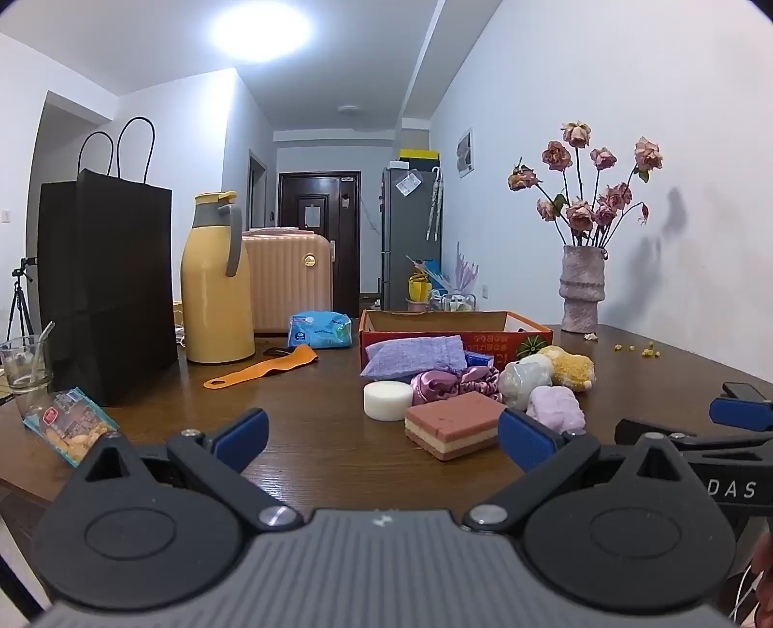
### Scanning the photo from right to left, which object comes up first: the white round sponge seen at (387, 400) or the vase?
the vase

### Hooking the vase and towing it rightward across the picture would take it which way, toward the centre or away from the centre?
away from the centre

### Suppose the picture is drawn on a screen starting at its bottom row. Which shows up first, the white round sponge or the vase?
the white round sponge

### If each object's y is its pixel distance from the top edge of the image, which is farther from zero, the white round sponge or the vase?
the white round sponge

### If the vase gets picked up only if it is not closer to the camera than the white round sponge, does the vase get picked up?
yes

